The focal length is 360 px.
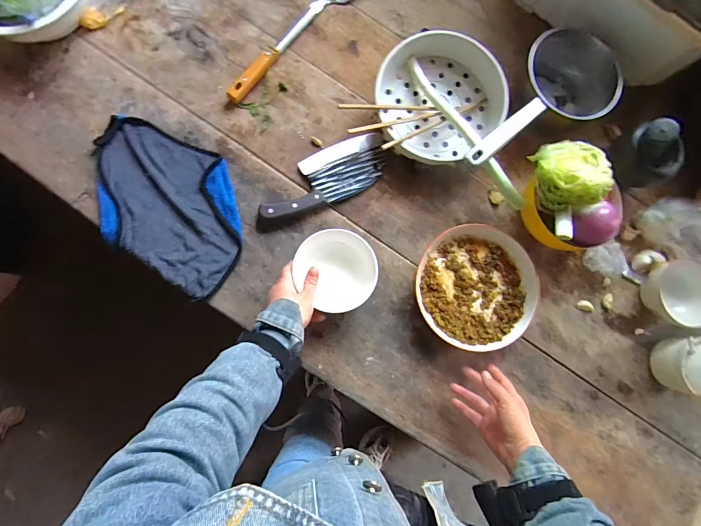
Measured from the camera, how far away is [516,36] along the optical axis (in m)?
0.701

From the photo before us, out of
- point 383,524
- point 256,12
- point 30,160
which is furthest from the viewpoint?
point 256,12

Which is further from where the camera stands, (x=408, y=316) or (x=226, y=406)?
(x=408, y=316)

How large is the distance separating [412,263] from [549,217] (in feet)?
0.727

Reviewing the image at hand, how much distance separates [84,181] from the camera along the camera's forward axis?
620mm

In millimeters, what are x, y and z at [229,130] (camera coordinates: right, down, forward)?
(-212, -231, 637)

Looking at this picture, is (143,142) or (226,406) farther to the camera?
(143,142)

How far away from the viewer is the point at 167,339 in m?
1.545

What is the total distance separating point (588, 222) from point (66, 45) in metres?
0.917

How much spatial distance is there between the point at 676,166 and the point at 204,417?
765 mm

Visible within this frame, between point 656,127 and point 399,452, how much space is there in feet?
3.573

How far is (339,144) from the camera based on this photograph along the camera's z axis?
64.7 centimetres

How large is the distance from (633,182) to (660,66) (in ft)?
0.698

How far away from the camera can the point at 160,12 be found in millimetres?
654

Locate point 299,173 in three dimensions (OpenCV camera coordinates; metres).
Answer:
(-0.090, -0.155, 0.634)

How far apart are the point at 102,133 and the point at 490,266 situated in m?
0.695

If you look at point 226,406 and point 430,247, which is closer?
point 226,406

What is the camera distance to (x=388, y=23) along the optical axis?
69.2 centimetres

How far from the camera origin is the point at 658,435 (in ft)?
2.060

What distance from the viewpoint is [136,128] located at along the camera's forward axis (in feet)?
2.023

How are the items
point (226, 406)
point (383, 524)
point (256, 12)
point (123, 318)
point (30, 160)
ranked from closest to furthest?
point (383, 524) → point (226, 406) → point (30, 160) → point (256, 12) → point (123, 318)

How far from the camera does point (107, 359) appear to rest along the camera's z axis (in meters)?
1.429

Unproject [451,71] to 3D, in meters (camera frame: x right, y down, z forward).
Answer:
(0.185, -0.349, 0.664)
